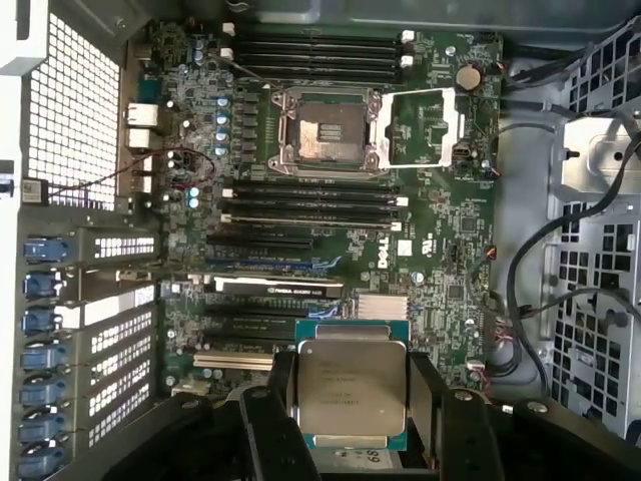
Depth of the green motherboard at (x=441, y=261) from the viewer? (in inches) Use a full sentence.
The distance between the lens and the green motherboard at (x=441, y=261) is 13.4 inches.

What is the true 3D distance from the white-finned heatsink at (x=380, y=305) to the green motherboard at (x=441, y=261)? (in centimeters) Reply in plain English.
Straight-line distance, the white-finned heatsink at (x=380, y=305) to the green motherboard at (x=441, y=261): 6.5 centimeters.

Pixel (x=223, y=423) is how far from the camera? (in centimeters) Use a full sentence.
The distance from the camera to pixel (x=223, y=423) is 10.5 centimeters.

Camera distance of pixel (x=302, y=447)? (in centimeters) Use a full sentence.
Pixel (x=302, y=447) has a depth from the camera of 8.5 centimeters.

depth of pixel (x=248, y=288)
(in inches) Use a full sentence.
From the lens, pixel (x=248, y=288) is about 10.7 inches away.

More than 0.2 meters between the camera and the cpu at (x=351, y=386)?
no

